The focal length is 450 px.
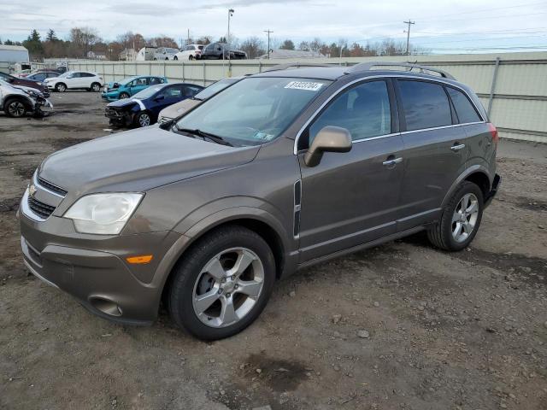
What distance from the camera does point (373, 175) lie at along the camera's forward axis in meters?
3.63

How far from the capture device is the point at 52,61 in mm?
65875

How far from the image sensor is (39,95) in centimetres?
1728

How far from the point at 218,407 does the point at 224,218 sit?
108 cm

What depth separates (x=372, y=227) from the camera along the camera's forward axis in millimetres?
3809

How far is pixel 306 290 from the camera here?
3.82 meters

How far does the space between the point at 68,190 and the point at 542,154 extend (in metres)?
12.0

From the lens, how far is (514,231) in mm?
5578

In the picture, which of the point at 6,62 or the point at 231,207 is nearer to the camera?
the point at 231,207

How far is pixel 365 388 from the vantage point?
266 centimetres

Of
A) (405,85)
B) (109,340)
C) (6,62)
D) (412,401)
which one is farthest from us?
(6,62)

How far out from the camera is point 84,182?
8.83 ft

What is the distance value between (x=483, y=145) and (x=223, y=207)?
3223 millimetres

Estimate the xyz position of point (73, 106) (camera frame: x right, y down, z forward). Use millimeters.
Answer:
(-10424, -5156, 23438)

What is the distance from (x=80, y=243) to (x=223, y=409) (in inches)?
48.4

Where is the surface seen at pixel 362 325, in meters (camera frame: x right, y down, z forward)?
(0.66, 0.89, 3.34)

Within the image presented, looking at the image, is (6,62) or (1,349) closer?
(1,349)

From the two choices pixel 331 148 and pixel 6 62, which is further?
pixel 6 62

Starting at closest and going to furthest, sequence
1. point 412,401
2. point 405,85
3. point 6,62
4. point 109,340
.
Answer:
point 412,401, point 109,340, point 405,85, point 6,62

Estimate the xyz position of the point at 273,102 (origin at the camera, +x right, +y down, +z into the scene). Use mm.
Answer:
(3, -841, 3662)

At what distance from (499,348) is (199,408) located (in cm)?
209

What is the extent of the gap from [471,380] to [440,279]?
1.48 meters

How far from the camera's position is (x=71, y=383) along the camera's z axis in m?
2.61
